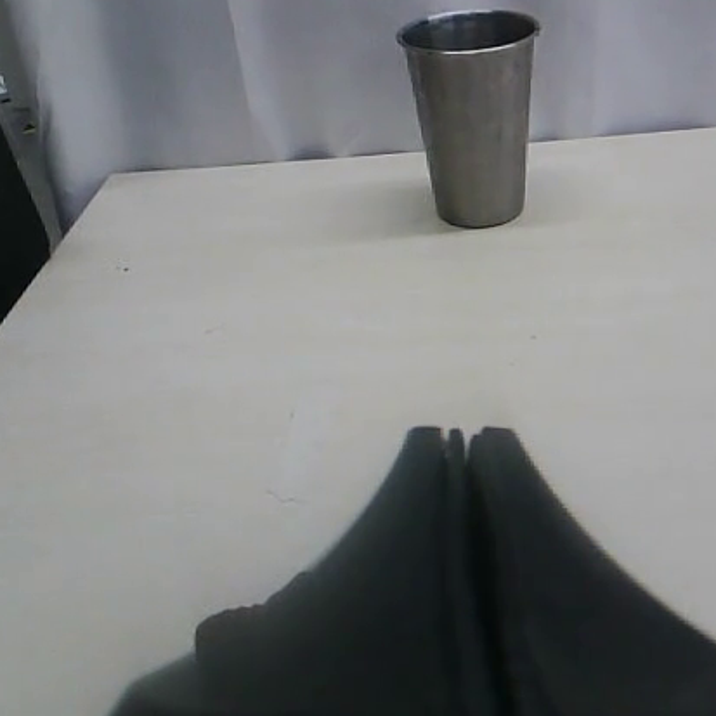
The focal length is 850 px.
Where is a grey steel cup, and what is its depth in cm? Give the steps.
Location: (470, 117)
Endpoints: (463, 13), (511, 219)
Span in the image = √((511 - 463)² + (219 - 13)²) = 212 px
Actual span ≈ 13.9 cm
Depth = focal length · actual span / span in the image = 850 · 13.9 / 212 = 55.7 cm
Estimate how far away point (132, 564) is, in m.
0.352
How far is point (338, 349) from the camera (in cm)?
47.0
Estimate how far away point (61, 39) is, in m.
0.637
